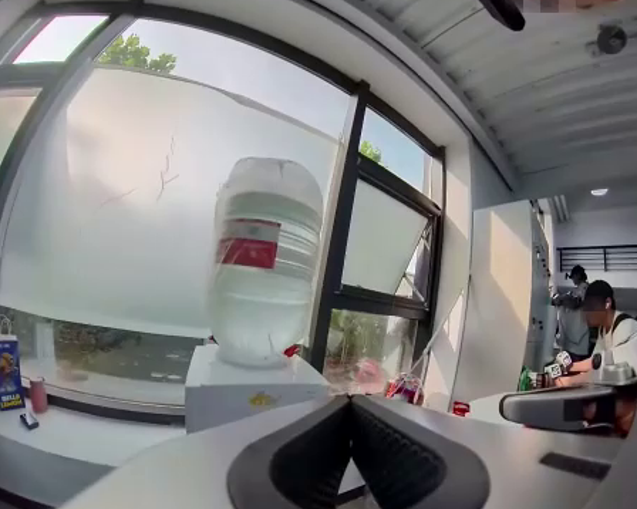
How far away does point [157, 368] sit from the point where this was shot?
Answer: 73.8 centimeters
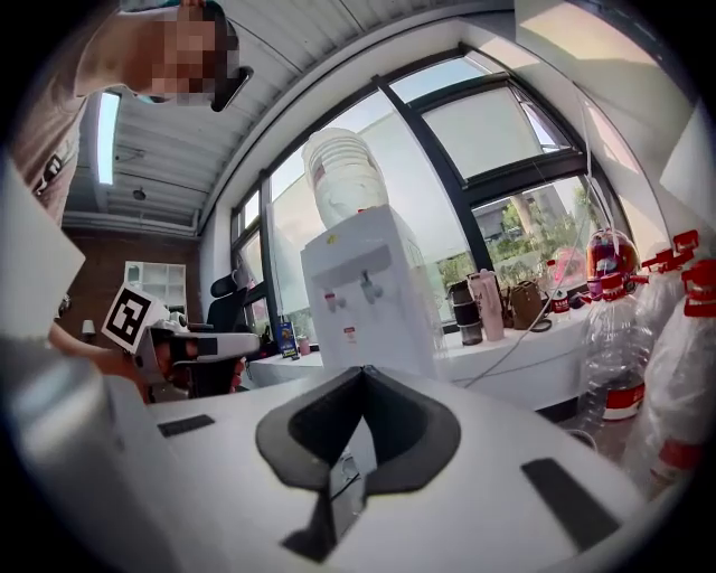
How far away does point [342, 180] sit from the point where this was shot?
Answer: 46.3 centimeters
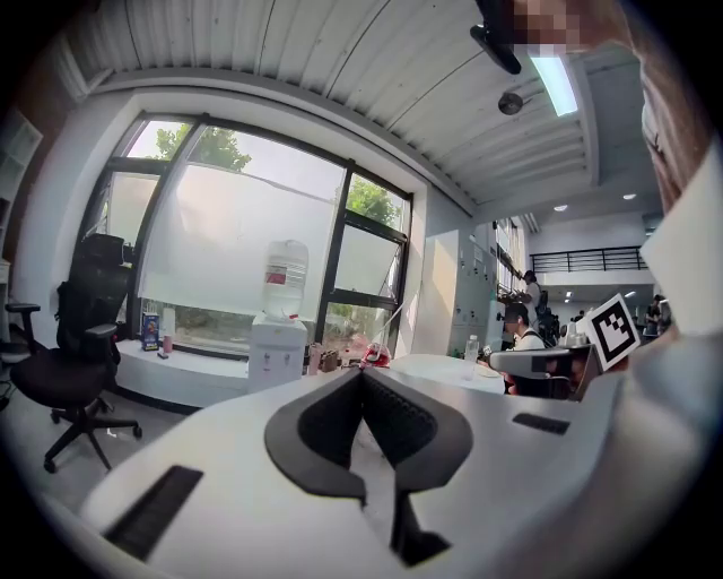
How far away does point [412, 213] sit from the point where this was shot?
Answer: 204.6 centimeters
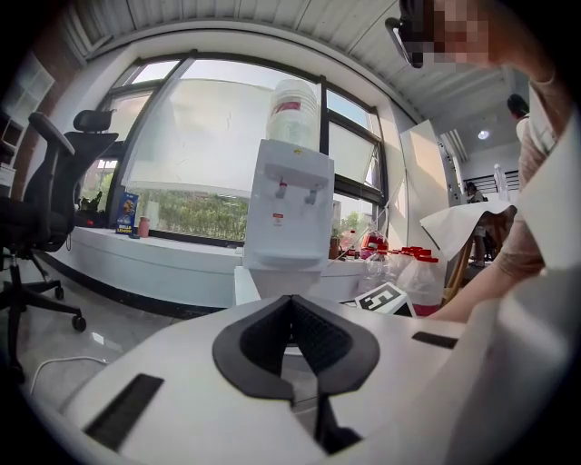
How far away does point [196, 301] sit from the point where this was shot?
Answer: 57.5 centimeters
